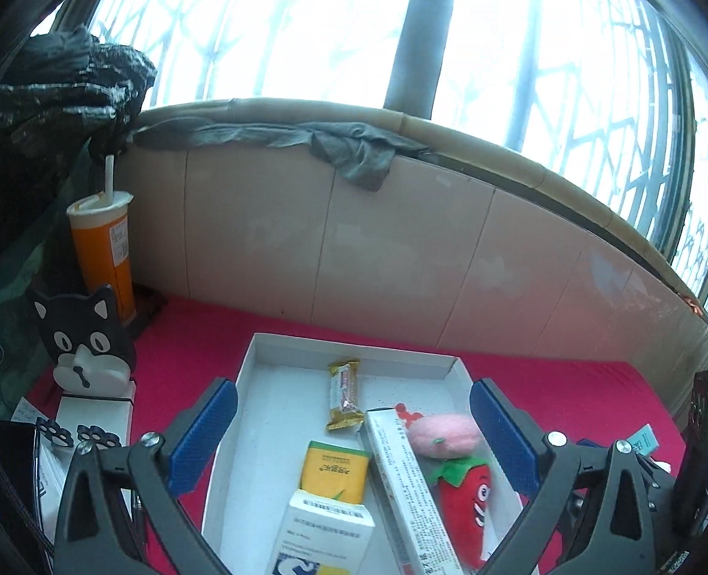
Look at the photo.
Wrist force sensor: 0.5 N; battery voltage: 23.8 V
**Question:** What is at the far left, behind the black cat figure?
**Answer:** An orange cup with a straw

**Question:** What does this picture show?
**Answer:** A gripper with blue pads is over a shallow white tray holding boxes, a wrapped snack and plush toys, on a bright pink-red surface by a window.

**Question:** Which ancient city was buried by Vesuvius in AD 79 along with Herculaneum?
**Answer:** Pompeii

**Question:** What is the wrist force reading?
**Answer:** The wrist force sensor reads 0.5 N.

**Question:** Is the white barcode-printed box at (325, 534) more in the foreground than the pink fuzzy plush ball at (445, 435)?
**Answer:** yes

